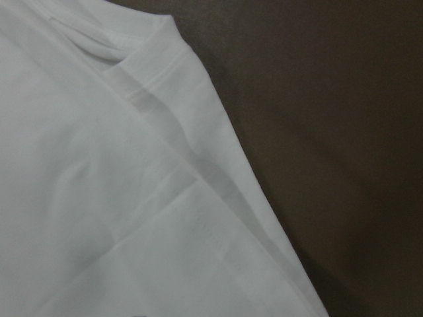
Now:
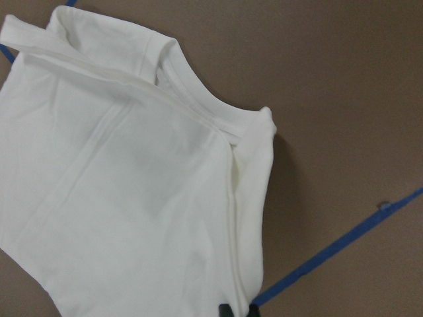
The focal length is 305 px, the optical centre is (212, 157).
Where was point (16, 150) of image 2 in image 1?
out of view
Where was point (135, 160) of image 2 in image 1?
out of view
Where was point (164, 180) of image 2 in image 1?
out of view
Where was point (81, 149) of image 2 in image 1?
out of view
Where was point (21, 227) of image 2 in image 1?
out of view
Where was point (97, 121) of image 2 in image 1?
out of view
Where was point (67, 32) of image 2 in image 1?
out of view
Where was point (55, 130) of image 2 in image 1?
out of view
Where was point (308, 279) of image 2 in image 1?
out of view
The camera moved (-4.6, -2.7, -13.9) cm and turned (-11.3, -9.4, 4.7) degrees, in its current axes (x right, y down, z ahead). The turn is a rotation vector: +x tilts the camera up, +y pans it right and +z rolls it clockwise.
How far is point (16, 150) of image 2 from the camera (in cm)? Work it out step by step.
Match in image 1: out of view, so can't triangulate
Depth ≈ 36.3 cm
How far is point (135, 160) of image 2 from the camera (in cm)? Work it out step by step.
Match in image 1: out of view, so can't triangulate
Depth ≈ 31.7 cm
